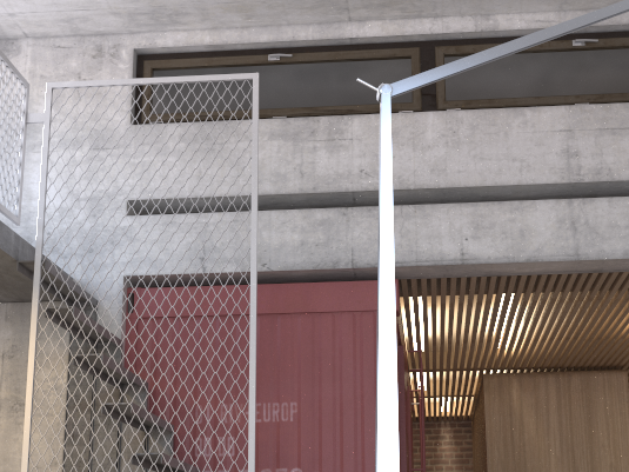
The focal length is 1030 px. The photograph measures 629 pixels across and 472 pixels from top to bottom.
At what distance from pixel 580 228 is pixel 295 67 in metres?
2.39

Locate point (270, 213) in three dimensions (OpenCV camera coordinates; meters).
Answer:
(-0.30, -0.15, 7.26)

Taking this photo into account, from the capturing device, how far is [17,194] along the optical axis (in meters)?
6.38

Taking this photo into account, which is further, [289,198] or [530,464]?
[530,464]

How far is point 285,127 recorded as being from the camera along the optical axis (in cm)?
745

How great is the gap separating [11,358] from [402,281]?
110 inches

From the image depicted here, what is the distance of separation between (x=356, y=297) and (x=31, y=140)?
2.65m

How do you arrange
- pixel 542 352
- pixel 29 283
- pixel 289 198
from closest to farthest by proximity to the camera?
1. pixel 29 283
2. pixel 289 198
3. pixel 542 352

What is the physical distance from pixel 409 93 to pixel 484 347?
3.16 m

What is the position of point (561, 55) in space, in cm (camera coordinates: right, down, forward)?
(179, -130, 749)

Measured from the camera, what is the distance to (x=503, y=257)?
6.97 meters

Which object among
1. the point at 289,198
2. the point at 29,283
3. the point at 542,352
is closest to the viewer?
the point at 29,283

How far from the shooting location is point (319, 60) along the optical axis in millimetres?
7675

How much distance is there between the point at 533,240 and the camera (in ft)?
22.9

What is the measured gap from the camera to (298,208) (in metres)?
7.59

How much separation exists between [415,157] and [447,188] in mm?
319

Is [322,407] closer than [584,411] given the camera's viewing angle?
Yes

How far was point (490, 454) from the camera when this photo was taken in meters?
10.4

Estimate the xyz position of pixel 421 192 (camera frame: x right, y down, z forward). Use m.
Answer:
(0.76, -0.30, 7.26)

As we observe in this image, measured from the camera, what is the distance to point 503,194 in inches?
288

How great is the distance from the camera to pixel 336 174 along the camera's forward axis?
23.9 feet

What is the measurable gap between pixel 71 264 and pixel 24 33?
1825mm

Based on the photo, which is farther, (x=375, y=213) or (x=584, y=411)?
(x=584, y=411)
